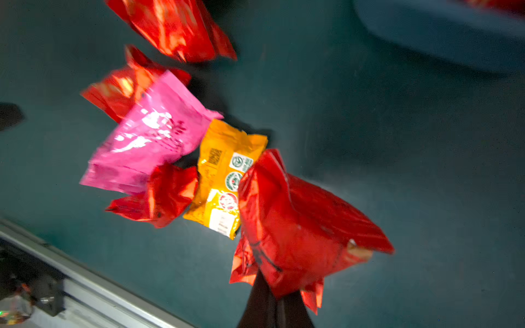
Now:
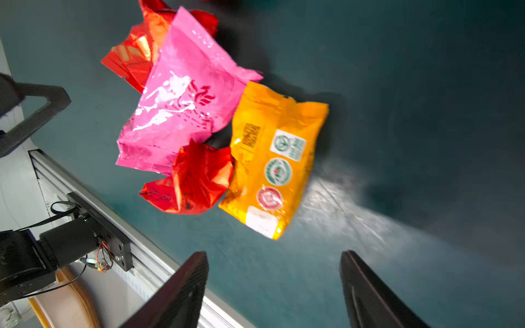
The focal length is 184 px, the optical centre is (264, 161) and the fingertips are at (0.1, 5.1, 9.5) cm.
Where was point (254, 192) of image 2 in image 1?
[217, 198]
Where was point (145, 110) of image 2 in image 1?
[126, 136]
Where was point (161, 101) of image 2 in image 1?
[142, 130]
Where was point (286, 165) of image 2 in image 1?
[240, 177]
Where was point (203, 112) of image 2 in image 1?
[176, 139]
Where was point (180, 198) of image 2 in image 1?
[153, 207]
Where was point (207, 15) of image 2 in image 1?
[181, 74]
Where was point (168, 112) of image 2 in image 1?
[147, 139]
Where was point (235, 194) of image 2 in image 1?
[198, 205]
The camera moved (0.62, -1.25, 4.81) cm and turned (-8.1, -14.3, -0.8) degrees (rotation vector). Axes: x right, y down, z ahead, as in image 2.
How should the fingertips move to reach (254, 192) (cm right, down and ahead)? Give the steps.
Match in image 1: (217, 198)
Lens distortion: small
Without the rotation = (217, 198) rotated by (8.1, 14.3, 0.8) degrees = (264, 170)
Disparity in y = 170 - 192 = -22 px
Pixels from centre = 170 - 161 = 9 px
Depth = (focal length * move down - pixels from centre * move ahead) / disparity = (184 * (-1.25) - 9 * 4.81) / (-22) = (-230 - 43.29) / (-22) = -273.29 / (-22) = 12.4 cm
Right of the camera: about -0.7 cm
Down from the camera: about 1.9 cm
Offset = (right, down, depth) - fingertips = (-0.7, 1.9, 12.4) - (0.1, 5.1, 9.5) = (-0.8, -3.2, 2.9) cm
Between the fingers? no
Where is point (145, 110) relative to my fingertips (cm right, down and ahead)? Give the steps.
Match in image 1: (126, 136)
Lens distortion: small
Without the rotation = (126, 136) rotated by (8.1, 14.3, 0.8) degrees = (185, 113)
Disparity in x = 185 - 145 = 40 px
Pixels from centre = 185 - 264 = -79 px
Depth = (focal length * move right - pixels from centre * move ahead) / disparity = (184 * 0.62 - (-79) * 4.81) / 40 = (114.08 - (-379.99)) / 40 = 494.07 / 40 = 12.4 cm
Right of the camera: about -8.1 cm
Down from the camera: about -3.2 cm
Offset = (right, down, depth) - fingertips = (-8.1, -3.2, 12.4) - (0.1, 5.1, 9.5) = (-8.2, -8.3, 2.9) cm
Between the fingers? no
